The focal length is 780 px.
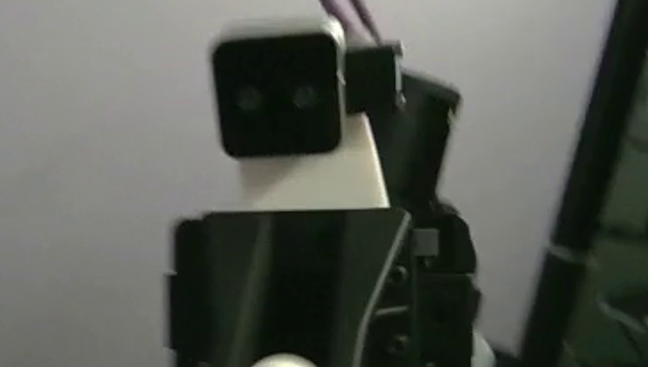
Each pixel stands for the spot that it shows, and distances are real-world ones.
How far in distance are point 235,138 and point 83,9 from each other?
0.476 metres

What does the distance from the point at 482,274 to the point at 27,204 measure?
0.433 m

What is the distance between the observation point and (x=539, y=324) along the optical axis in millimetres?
766

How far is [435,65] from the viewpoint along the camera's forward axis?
2.421 feet

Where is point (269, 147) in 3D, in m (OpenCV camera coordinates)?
(-0.019, -0.012, 0.258)

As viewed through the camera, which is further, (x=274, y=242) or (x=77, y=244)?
(x=77, y=244)

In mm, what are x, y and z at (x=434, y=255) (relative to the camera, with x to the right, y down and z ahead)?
(35, 24, 265)

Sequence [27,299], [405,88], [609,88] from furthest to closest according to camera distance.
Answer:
[609,88] > [27,299] > [405,88]

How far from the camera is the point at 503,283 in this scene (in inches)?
30.46

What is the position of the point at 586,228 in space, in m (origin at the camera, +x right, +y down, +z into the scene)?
(0.236, 0.041, 0.752)

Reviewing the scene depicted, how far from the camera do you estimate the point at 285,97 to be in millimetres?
252

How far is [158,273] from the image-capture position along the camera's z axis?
28.05 inches

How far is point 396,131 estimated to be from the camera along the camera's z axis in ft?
1.067

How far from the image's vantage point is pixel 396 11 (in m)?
0.726

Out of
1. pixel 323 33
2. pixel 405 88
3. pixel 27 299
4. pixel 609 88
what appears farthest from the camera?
pixel 609 88

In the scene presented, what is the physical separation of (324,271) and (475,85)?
531 mm

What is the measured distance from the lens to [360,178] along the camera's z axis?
26.3 centimetres

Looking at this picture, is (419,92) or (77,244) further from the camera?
(77,244)

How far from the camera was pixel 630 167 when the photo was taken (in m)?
0.763

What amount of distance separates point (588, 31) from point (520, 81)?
0.253ft

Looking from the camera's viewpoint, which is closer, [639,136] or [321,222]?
[321,222]

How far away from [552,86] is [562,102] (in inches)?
0.73

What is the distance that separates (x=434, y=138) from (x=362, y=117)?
0.083 m
